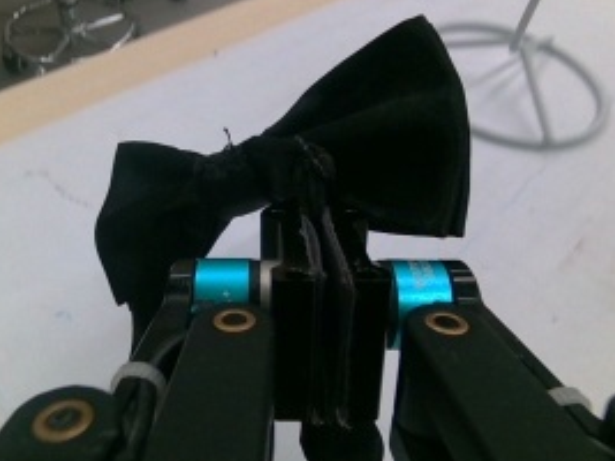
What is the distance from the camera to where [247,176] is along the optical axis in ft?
0.363

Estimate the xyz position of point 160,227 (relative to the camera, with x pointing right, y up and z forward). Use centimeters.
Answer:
(-3.7, 0.1, 12.3)

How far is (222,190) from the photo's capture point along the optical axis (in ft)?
0.372

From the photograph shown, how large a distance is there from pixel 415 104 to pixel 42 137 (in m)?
0.234

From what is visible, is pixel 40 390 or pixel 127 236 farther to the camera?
pixel 40 390

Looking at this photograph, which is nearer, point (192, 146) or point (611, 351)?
point (611, 351)

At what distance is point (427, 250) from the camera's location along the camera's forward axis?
0.832ft

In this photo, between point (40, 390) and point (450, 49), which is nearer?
point (40, 390)

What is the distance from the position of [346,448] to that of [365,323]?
0.076 feet

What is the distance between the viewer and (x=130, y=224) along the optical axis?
12.5 centimetres

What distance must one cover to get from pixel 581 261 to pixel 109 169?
0.246 meters

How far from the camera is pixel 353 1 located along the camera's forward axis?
40.2 centimetres

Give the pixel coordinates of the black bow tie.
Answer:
(314, 180)

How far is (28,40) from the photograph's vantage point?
1.265 metres

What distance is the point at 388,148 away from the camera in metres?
0.110

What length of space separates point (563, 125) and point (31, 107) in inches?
13.45

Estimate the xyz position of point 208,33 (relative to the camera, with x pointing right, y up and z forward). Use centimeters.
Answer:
(-7.9, 15.6, 38.6)

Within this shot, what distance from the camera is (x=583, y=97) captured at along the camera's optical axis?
35.4 cm
